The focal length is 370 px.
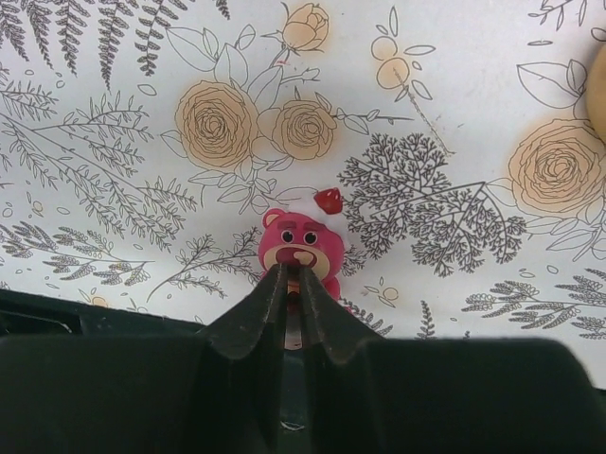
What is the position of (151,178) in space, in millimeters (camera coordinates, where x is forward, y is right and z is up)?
(187, -73, 26)

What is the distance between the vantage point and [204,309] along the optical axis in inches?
8.38

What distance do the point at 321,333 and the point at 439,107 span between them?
0.111m

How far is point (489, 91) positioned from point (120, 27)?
0.157 meters

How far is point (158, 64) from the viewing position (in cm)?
16.4

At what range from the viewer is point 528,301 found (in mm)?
172

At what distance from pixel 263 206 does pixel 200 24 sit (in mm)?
83

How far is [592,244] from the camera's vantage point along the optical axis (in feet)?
0.514

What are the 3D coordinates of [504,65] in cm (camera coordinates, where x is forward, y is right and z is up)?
(13.8, 7.9, 6.2)

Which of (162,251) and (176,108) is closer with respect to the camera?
(176,108)

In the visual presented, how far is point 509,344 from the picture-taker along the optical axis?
0.034 metres

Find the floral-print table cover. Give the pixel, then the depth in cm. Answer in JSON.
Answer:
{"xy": [445, 113], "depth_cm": 14.9}

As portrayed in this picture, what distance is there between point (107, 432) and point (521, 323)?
0.195m

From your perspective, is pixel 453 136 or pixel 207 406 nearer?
pixel 207 406

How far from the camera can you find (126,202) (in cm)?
19.6

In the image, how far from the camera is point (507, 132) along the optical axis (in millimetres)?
147

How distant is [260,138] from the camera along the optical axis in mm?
168

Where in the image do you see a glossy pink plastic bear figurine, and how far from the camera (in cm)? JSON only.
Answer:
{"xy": [292, 238], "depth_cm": 14.6}
